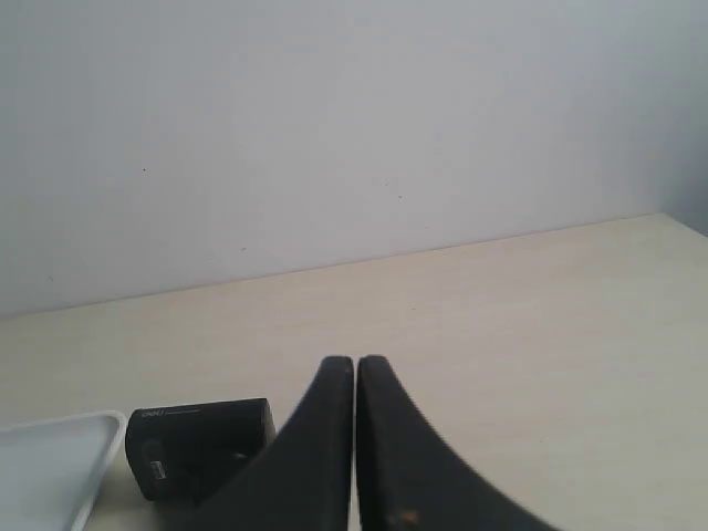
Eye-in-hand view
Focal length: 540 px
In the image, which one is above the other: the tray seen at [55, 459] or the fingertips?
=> The fingertips appear above the tray seen at [55, 459] in the image.
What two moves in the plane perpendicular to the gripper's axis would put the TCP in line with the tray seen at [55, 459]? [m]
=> It's 0.242m left and 0.250m down.
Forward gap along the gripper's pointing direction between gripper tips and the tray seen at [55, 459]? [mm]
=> Roughly 263mm ahead of the tips.
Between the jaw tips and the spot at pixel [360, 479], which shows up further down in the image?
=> In the image, the spot at pixel [360, 479] appears further down.
